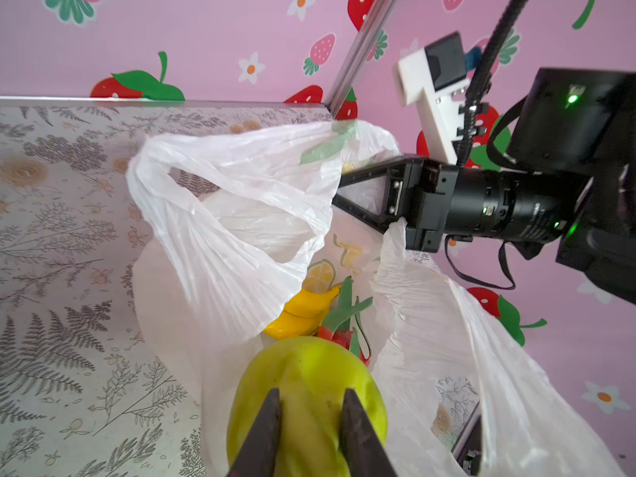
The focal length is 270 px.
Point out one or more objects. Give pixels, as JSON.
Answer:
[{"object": "green fruit", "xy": [305, 368]}]

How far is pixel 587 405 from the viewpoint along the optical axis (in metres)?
0.530

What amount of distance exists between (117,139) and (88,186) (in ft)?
0.304

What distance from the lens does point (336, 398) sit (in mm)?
83

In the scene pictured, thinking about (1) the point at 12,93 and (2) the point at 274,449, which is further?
(1) the point at 12,93

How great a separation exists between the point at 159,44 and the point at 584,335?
0.898m

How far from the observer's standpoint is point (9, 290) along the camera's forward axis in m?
0.268

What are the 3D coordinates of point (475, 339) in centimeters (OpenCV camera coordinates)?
(7.5, 4.5, 12.7)

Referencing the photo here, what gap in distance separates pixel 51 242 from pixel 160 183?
280mm

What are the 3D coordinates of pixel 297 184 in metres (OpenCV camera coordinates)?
(-0.015, -0.034, 0.186)

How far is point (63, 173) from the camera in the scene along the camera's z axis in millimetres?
351

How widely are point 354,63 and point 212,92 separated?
369 millimetres

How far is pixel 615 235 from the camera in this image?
173 mm

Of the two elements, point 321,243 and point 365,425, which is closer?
point 365,425

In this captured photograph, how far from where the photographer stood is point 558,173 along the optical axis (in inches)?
7.93

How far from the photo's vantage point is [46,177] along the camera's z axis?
338 millimetres

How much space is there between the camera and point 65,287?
11.46 inches

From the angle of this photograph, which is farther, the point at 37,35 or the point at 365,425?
the point at 37,35
